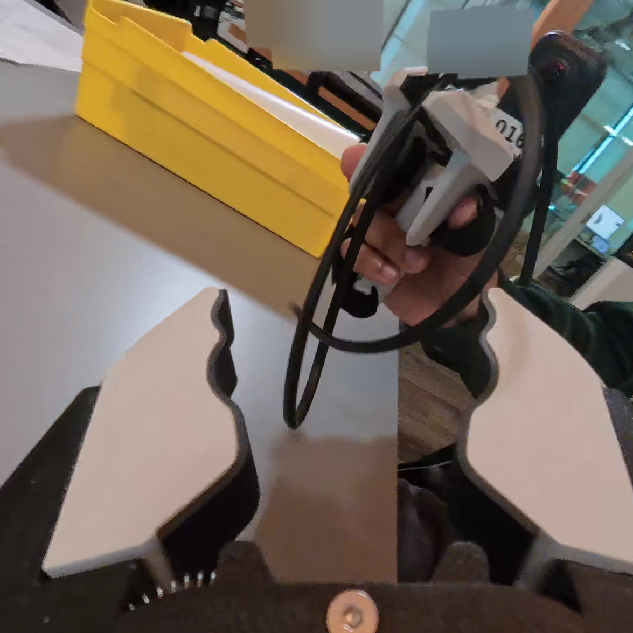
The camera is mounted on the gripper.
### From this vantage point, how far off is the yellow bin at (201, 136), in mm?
420 mm

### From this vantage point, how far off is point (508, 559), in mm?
65 mm

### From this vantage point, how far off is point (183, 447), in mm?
78 mm

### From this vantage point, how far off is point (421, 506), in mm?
359 mm

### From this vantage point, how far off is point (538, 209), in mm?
219 mm

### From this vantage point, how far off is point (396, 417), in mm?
316 mm

